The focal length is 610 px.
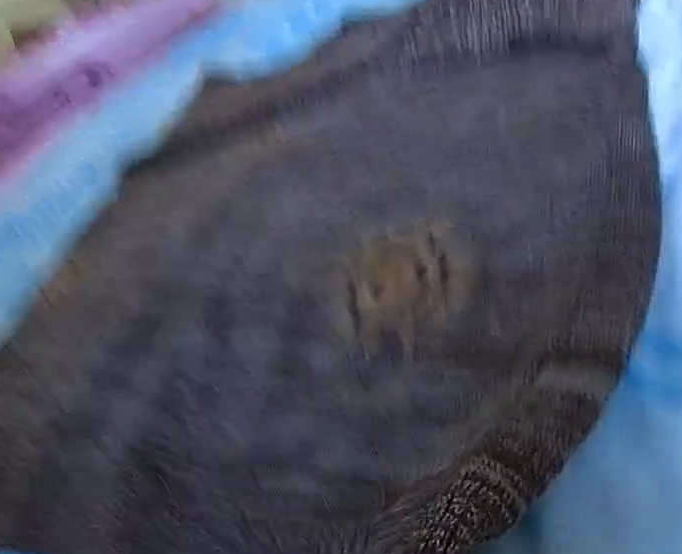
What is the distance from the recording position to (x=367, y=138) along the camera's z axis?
12.45 inches

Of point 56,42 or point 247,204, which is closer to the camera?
point 247,204

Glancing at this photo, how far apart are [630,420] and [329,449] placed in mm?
88

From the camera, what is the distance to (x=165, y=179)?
0.45 meters

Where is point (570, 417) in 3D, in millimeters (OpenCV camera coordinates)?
(55, 33, 137)

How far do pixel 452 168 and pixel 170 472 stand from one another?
0.16 meters

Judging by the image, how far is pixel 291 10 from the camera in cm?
86.9

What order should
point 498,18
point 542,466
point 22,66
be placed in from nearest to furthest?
point 542,466 → point 498,18 → point 22,66

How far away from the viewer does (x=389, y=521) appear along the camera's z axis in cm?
14.9

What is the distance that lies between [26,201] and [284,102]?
1.413ft

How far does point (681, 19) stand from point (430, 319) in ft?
0.91

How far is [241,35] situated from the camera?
0.88m

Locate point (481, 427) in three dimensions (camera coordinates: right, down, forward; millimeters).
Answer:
(36, 38, 149)

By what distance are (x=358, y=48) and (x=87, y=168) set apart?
13.87 inches

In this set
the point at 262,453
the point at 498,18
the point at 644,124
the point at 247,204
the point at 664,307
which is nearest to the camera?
the point at 664,307

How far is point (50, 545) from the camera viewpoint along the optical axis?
0.21m

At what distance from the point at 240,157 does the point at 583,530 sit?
32.5 centimetres

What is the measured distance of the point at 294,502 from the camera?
17.0 cm

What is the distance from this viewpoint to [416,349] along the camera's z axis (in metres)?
0.19

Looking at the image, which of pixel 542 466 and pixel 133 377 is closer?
pixel 542 466

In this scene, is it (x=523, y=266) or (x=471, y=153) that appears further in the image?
(x=471, y=153)

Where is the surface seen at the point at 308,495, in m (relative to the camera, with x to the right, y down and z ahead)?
(-0.010, 0.063, 0.169)

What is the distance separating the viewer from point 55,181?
2.261ft
